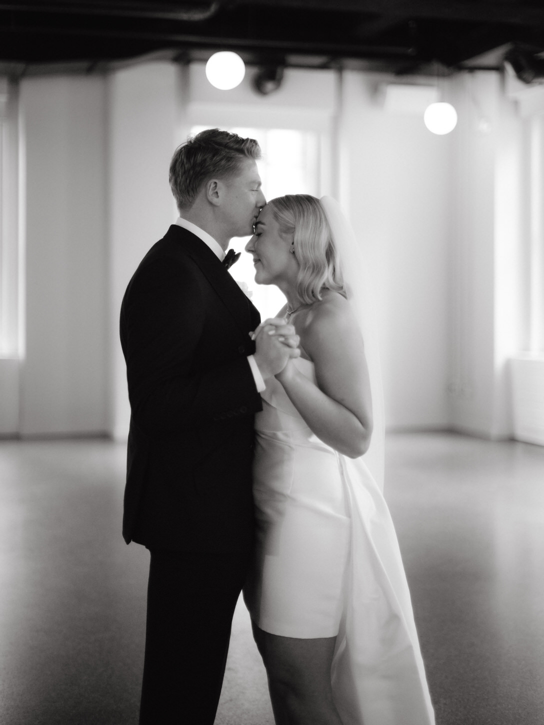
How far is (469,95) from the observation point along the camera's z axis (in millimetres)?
8781

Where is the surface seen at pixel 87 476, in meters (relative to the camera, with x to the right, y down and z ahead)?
(-1.49, 0.92, 6.41)

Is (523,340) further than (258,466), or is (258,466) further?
(523,340)

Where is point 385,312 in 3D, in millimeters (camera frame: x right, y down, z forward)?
(1305, -579, 9156)

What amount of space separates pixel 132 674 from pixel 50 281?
6.11 meters

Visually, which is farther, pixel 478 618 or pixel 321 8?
pixel 321 8

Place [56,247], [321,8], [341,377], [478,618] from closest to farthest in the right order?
[341,377] < [478,618] < [321,8] < [56,247]

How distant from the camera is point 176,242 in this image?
1810 millimetres

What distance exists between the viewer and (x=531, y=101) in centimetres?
834

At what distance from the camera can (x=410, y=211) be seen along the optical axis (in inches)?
360

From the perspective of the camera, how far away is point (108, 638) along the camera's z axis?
3248mm

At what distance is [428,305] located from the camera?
9.26 m

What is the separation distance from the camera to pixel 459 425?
363 inches

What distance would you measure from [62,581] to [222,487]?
247 cm

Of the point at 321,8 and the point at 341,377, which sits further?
the point at 321,8

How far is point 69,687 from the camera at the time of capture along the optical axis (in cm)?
283

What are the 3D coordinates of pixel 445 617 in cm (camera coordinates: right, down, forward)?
(77, 113, 351)

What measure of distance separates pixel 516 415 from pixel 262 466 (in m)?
7.09

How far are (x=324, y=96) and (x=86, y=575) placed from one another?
626 centimetres

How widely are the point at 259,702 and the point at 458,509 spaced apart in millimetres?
2974

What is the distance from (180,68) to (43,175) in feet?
5.95

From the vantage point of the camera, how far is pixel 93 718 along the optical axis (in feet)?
8.52

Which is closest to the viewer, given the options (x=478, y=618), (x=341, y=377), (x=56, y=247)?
(x=341, y=377)
